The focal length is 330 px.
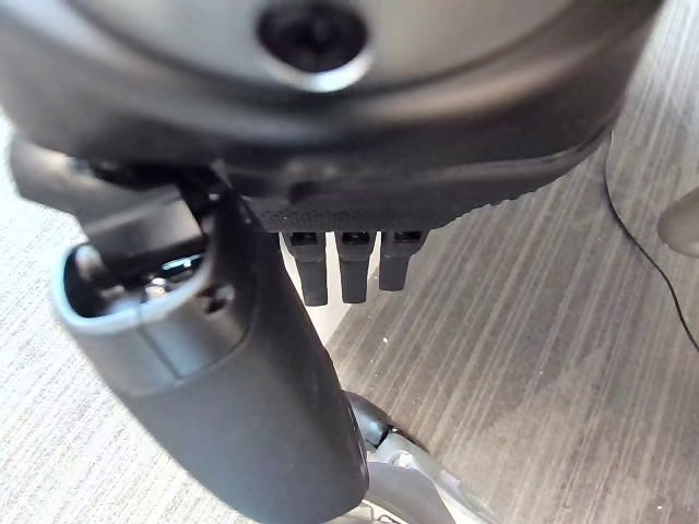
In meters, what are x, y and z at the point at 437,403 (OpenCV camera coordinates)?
(0.154, 0.221, 0.564)

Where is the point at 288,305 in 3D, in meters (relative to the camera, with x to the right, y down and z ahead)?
(-0.015, 0.008, 0.083)

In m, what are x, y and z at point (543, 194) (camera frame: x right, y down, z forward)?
(0.424, -0.171, 0.712)

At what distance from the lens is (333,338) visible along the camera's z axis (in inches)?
22.68

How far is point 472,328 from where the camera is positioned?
0.608 m

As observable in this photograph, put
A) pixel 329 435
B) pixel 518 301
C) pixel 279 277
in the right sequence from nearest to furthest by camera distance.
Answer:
pixel 279 277
pixel 329 435
pixel 518 301

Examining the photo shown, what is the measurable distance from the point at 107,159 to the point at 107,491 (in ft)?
2.050

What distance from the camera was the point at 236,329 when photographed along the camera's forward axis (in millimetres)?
64

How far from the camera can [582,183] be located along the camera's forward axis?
2.404ft

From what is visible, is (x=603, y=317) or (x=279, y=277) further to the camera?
(x=603, y=317)

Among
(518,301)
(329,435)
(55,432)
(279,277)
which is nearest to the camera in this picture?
(279,277)

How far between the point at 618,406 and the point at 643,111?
73.0 centimetres

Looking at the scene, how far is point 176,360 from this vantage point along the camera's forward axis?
6.0cm

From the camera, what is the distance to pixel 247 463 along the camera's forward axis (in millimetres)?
93

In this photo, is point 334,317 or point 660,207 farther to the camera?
point 660,207

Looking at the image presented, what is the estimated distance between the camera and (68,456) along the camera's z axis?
0.484 metres

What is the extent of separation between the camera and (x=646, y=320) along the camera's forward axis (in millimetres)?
658

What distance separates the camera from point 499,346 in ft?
1.983

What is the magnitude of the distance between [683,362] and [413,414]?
1.873 ft

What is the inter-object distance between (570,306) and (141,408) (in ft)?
2.465

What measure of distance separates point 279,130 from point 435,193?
3.8 centimetres

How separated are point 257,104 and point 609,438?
2.595 feet

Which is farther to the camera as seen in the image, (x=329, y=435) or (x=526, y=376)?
(x=526, y=376)
